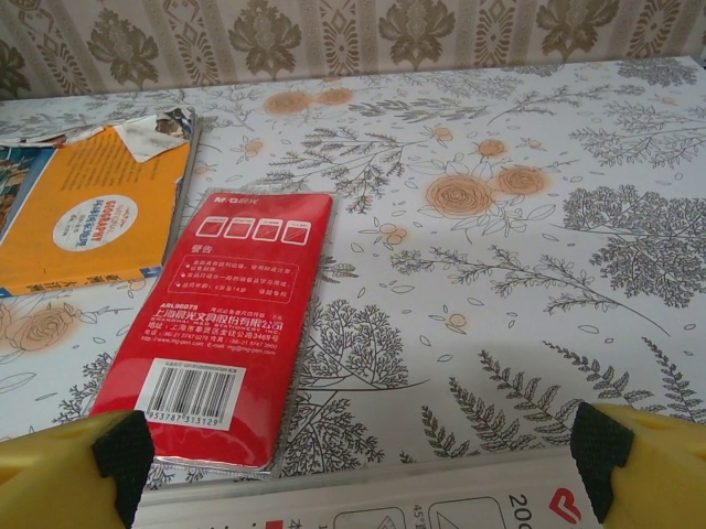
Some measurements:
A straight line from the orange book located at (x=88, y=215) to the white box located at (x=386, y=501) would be 9 inches long.
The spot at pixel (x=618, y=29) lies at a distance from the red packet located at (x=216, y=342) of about 17 inches.
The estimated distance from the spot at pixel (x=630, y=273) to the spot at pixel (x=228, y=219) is 9 inches.
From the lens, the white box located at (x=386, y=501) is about 6 inches away.
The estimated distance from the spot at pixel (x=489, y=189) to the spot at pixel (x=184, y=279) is 7 inches.
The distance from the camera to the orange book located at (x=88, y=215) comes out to 10 inches.
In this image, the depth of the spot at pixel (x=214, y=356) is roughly 7 inches.
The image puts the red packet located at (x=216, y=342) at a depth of 8 inches.
